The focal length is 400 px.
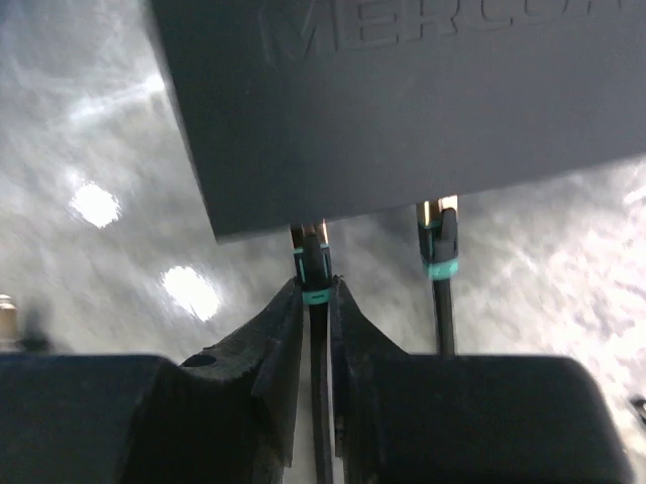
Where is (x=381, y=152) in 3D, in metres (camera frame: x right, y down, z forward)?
(0.014, -0.024, 0.111)

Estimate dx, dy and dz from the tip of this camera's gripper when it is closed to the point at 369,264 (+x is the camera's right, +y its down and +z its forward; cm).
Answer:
(2.1, -0.9, 0.6)

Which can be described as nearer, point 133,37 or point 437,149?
point 437,149

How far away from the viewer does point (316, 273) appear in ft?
0.455

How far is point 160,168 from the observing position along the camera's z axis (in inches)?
5.87

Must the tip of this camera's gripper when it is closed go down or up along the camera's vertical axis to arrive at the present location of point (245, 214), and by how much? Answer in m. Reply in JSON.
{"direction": "up", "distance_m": 0.026}

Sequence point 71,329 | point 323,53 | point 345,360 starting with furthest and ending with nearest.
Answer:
point 71,329 → point 323,53 → point 345,360

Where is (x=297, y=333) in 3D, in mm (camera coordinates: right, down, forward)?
(-10, 28, 119)

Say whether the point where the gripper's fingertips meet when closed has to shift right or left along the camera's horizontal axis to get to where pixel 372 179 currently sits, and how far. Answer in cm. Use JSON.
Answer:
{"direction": "right", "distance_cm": 1.8}

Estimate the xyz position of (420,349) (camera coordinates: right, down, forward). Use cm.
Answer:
(3.5, 4.3, 15.7)

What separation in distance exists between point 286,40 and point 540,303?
0.139 metres

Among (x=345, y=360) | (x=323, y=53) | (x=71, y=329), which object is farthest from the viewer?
(x=71, y=329)

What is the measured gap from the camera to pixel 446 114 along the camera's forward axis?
0.355ft

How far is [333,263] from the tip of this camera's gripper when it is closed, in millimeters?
12

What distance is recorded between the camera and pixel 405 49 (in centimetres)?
9.9

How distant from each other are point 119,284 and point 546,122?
0.153 m

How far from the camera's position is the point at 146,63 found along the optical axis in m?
0.150

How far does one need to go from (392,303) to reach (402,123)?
7.4 centimetres

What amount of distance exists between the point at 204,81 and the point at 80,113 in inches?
3.17

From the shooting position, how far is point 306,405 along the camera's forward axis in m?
0.153

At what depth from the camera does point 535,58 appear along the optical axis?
10.4 cm

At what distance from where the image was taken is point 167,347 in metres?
0.148

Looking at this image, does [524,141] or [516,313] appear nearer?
[524,141]

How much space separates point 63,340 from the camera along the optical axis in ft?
0.473

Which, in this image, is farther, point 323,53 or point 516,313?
point 516,313

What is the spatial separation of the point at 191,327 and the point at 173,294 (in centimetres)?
1.4

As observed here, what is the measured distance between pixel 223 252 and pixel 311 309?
0.132 ft
